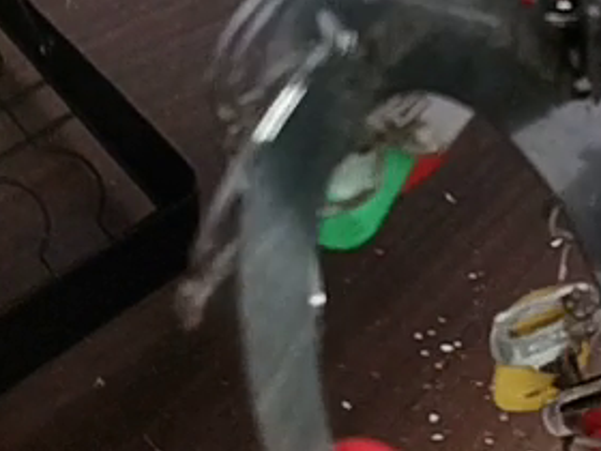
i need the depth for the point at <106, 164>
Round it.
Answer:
Around 38 cm.
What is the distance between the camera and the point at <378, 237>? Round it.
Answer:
I'd estimate 40 cm.
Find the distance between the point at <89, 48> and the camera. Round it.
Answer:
Roughly 48 cm.
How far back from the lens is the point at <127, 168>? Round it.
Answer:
38 cm.
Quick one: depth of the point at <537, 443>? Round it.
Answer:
32 cm.
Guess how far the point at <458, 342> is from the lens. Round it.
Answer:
The camera is 36 cm from the point at <458, 342>.
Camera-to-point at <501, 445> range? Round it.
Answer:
About 32 cm.
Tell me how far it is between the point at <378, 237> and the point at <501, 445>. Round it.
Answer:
Roughly 13 cm in a straight line.
